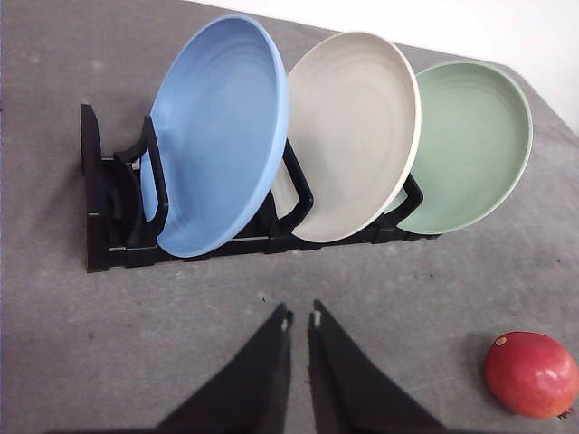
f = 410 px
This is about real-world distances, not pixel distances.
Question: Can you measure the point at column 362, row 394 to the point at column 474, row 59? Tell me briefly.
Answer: Straight line: 1.085 meters.

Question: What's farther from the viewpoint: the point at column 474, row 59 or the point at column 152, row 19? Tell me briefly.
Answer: Farther: the point at column 474, row 59

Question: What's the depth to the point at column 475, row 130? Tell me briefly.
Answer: Depth: 0.469 meters.

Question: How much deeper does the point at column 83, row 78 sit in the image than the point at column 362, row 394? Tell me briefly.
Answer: Around 0.401 meters deeper.

